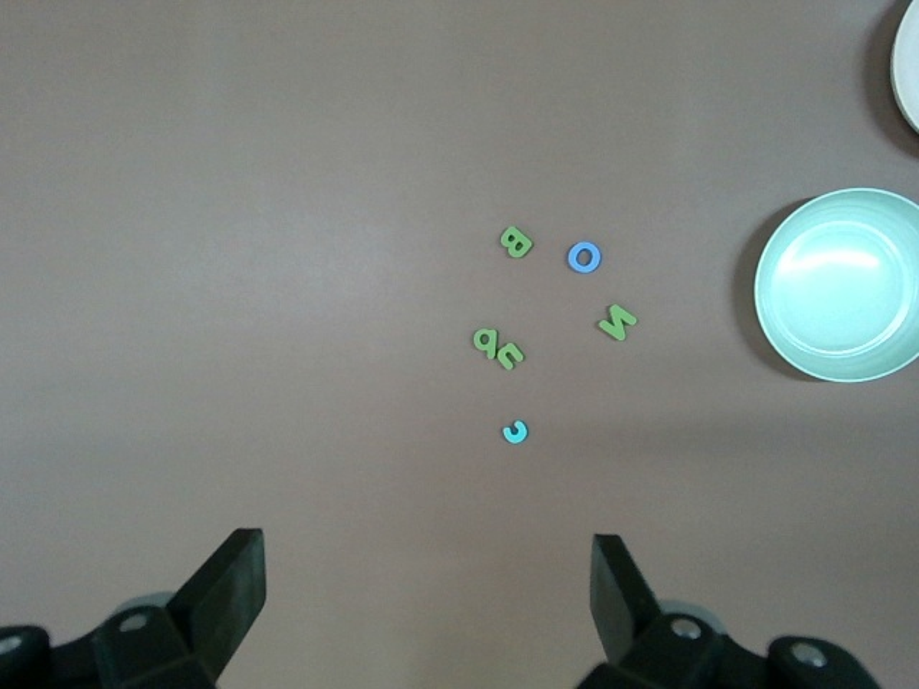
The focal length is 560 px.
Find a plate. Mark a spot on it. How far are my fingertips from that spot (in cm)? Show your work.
Where the fingertips would meet: pixel (429, 561), depth ≈ 16.4 cm
Plate: pixel (837, 272), depth ≈ 58.3 cm
Forward = object depth - fingertip depth = 58.3 - 16.4 = 41.9 cm
Right of the fingertips ≈ 40.5 cm
Down from the fingertips ≈ -14.5 cm
Straight-line distance = √(forward² + right² + down²) = √(41.9² + 40.5² + (-14.5)²) = 60.1 cm
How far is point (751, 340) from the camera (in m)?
0.600
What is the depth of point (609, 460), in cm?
62.0
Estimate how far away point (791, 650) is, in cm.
9.7
